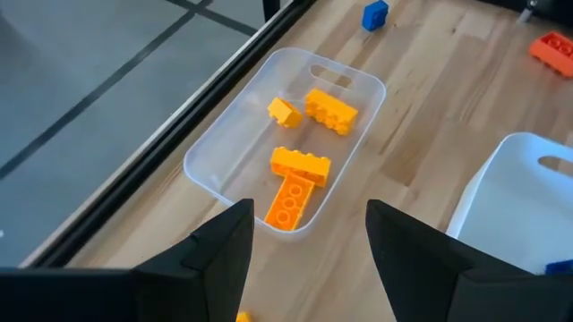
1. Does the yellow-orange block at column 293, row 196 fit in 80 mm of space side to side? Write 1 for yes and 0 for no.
1
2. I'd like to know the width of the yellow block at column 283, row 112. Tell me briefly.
For the yellow block at column 283, row 112, the width is 28 mm.
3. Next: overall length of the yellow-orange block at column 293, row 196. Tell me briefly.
The longest side of the yellow-orange block at column 293, row 196 is approximately 61 mm.
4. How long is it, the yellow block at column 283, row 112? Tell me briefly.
The overall length of the yellow block at column 283, row 112 works out to 43 mm.
